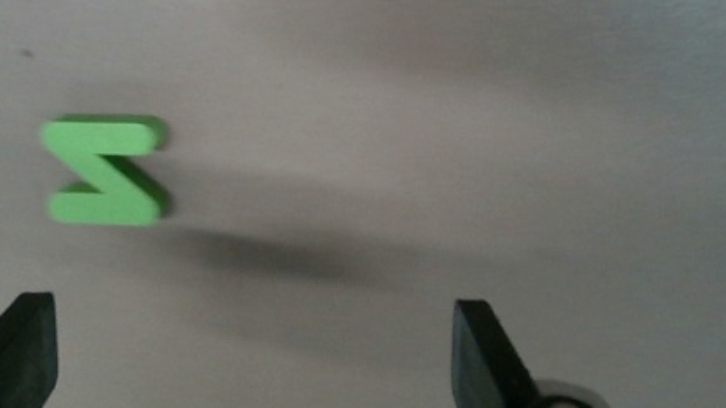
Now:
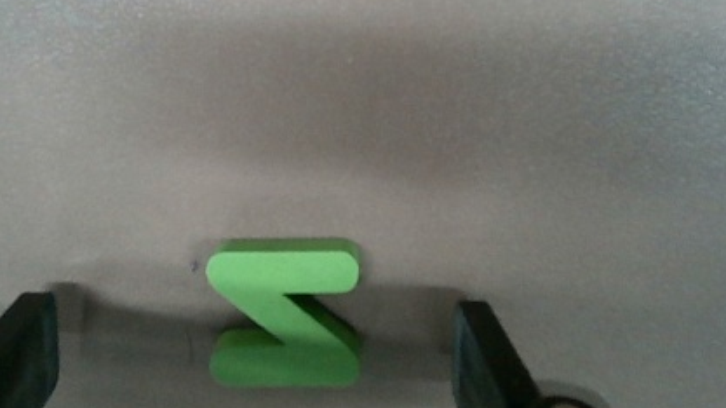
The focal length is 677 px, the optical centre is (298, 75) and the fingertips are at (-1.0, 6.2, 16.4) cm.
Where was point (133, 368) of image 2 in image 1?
out of view
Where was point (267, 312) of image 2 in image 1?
[88, 168]
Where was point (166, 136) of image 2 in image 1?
[13, 31]
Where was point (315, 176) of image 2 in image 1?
[126, 65]
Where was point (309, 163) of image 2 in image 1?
[120, 54]
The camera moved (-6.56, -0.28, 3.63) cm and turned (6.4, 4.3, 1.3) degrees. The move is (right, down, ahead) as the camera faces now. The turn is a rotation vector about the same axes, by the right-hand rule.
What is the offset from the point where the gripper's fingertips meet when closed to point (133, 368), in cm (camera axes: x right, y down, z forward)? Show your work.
Same point in image 1: out of view, so can't triangulate
Estimated depth ~ 15.2 cm
Right of the camera = (x - centre x) * depth / focal length = (133 - 298) * 15.2 / 677 = -3.7 cm
Down from the camera = (y - centre y) * depth / focal length = (368 - 75) * 15.2 / 677 = 6.6 cm
Offset = (right, down, depth) - fingertips = (-3.7, 6.6, 15.2) - (-1.0, 6.2, 16.4) = (-2.7, 0.4, -1.2) cm
Between the fingers? maybe
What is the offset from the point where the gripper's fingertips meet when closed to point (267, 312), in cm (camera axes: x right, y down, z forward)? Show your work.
Same point in image 1: (88, 168)
Lens distortion: small
With the camera's turn undone = (88, 168) rotated by (-6.4, -4.3, -1.3) degrees = (28, 256)
Shift in x = 28 - 267 = -239 px
Pixels from centre = 28 - 298 = -270 px
Depth = (focal length * move right - pixels from centre * move ahead) / shift = (677 * (-6.56) - (-270) * 3.63) / (-239) = (-4441.12 - (-980.1)) / (-239) = -3461.02 / (-239) = 14.5 cm
Right of the camera = (x - centre x) * depth / focal length = (267 - 298) * 14.5 / 677 = -0.7 cm
Down from the camera = (y - centre y) * depth / focal length = (312 - 75) * 14.5 / 677 = 5.1 cm
Offset = (right, down, depth) - fingertips = (-0.7, 5.1, 14.5) - (-1.0, 6.2, 16.4) = (0.3, -1.1, -1.9) cm
Between the fingers? maybe
